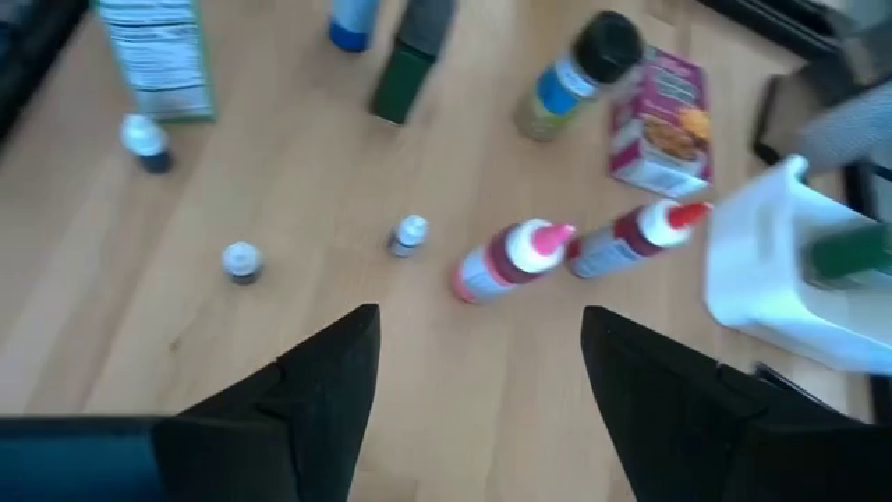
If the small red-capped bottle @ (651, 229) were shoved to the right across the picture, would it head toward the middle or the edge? the edge
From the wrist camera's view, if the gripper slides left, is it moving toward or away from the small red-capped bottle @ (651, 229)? away from
